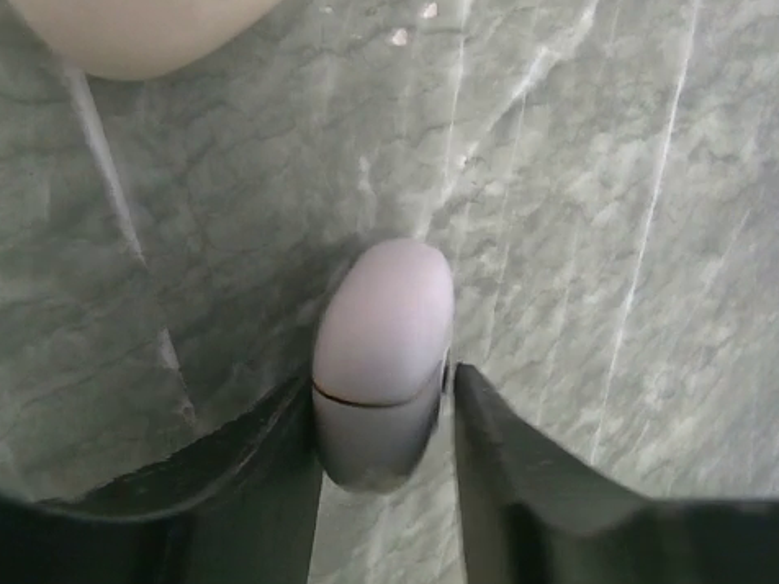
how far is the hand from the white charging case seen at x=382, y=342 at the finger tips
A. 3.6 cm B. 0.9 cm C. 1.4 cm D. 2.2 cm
A
